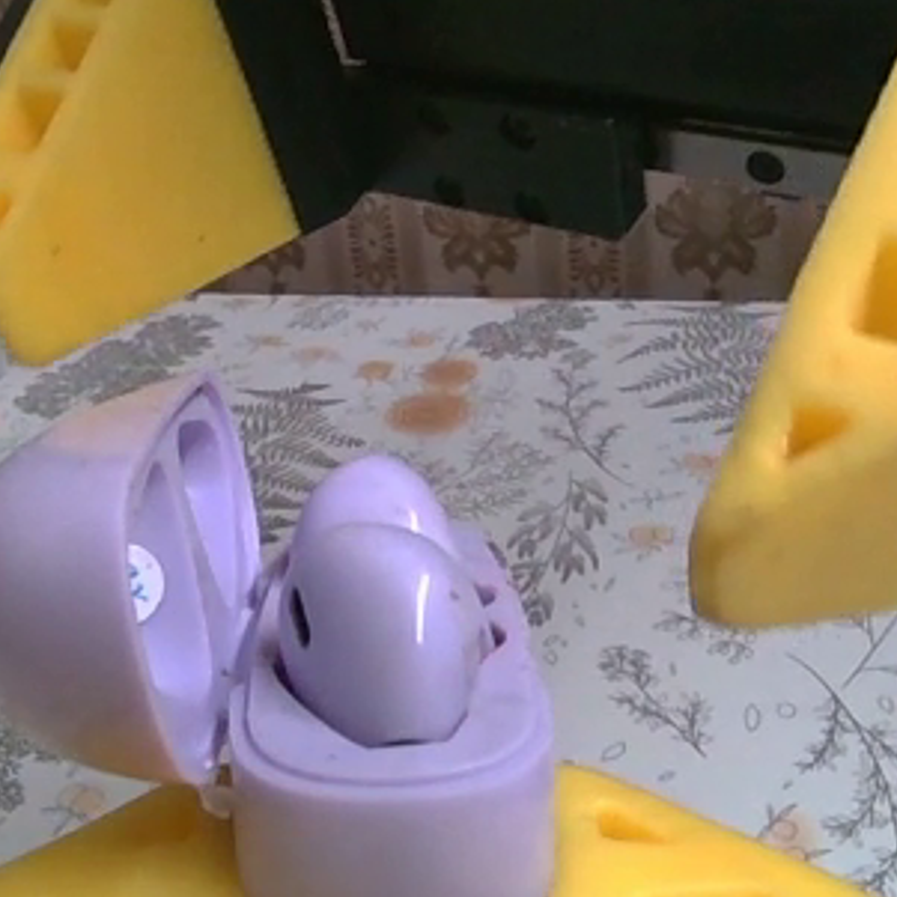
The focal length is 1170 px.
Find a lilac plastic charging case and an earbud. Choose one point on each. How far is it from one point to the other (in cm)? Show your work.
Lilac plastic charging case: at (114, 594), depth ≈ 6.4 cm
Earbud: at (379, 615), depth ≈ 6.9 cm
Offset across the image ≈ 1.5 cm
Depth offset = 6.9 - 6.4 = 0.5 cm
Straight-line distance = sqrt(offset across the image^2 + depth offset^2) = sqrt(1.5^2 + 0.5^2) = 1.6 cm
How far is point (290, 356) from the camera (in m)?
0.629
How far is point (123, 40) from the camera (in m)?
0.156
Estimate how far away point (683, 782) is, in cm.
34.1
